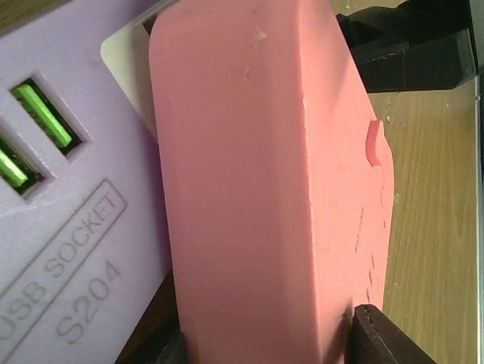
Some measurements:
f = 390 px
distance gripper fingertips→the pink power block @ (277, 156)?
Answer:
It measures 5.2 cm.
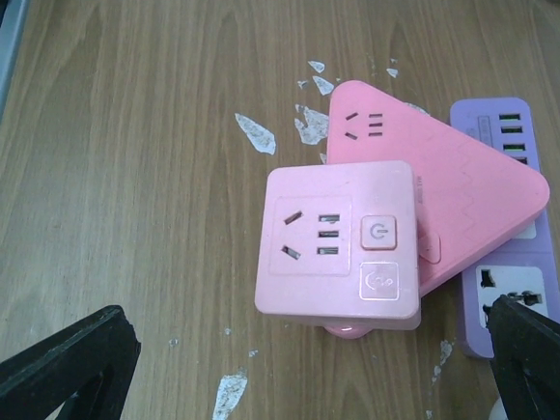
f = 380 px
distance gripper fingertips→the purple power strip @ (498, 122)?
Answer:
It measures 20.2 cm.
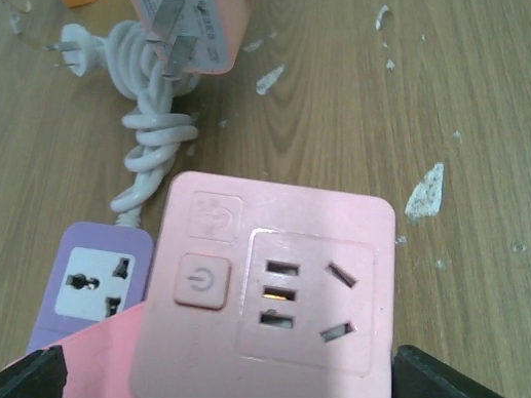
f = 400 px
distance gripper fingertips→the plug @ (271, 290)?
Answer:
It measures 2.2 cm.
